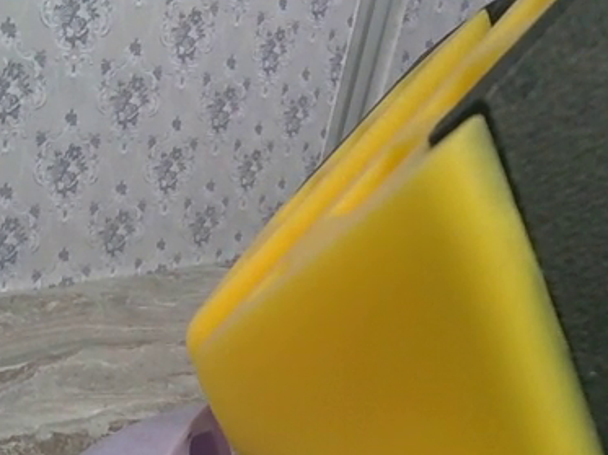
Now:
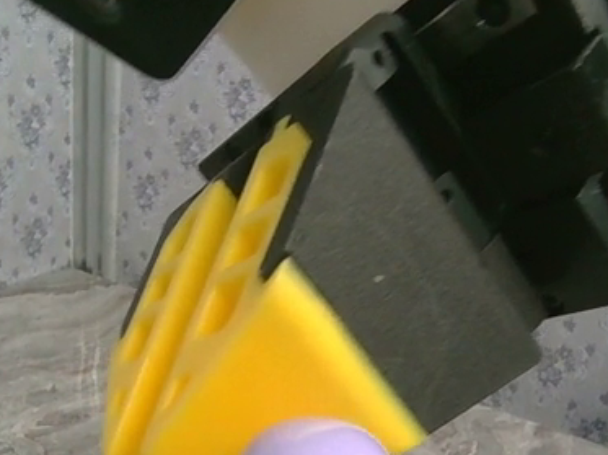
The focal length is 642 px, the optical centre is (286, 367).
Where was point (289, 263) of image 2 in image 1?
moved
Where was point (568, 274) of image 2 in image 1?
moved
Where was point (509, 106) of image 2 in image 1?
moved
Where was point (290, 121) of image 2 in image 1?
moved
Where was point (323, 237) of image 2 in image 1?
moved
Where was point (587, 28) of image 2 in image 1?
moved
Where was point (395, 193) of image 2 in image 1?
moved
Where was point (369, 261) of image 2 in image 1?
moved
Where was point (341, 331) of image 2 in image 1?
moved
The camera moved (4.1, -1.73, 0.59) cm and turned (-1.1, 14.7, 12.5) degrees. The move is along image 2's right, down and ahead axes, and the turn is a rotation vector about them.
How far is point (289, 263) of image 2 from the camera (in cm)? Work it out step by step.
In image 1: it moved, so can't triangulate
Estimated depth ≈ 8.2 cm
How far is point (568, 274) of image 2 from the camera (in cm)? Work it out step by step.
In image 1: it moved, so can't triangulate
Estimated depth ≈ 11.3 cm
